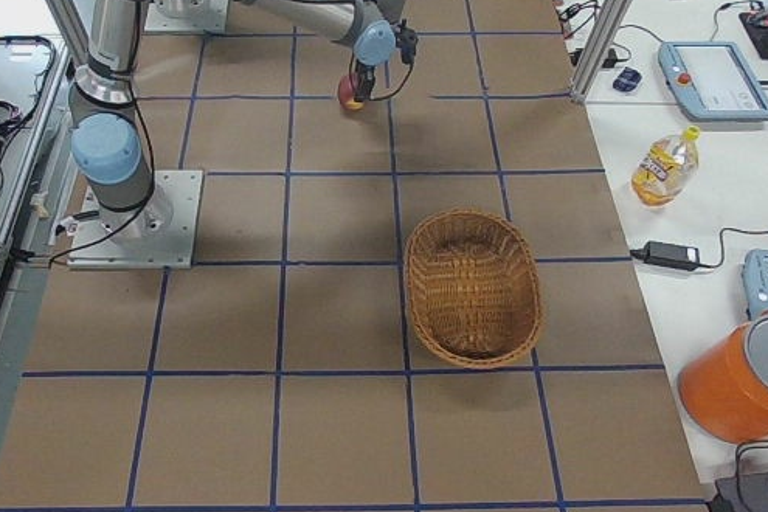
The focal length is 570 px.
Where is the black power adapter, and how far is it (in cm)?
(667, 255), 125.2 cm
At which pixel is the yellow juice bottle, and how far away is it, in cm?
(667, 165), 125.7 cm
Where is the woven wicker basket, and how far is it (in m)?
(473, 289), 1.127 m
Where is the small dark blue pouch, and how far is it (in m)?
(627, 81), 1.520 m
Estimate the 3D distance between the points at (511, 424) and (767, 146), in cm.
106.0
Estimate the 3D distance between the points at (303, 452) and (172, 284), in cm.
43.4
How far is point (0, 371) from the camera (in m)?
1.93
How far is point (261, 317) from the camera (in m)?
1.12
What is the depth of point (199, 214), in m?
1.23
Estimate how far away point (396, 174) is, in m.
1.30
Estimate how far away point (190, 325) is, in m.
1.11
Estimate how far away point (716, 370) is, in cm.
99.7
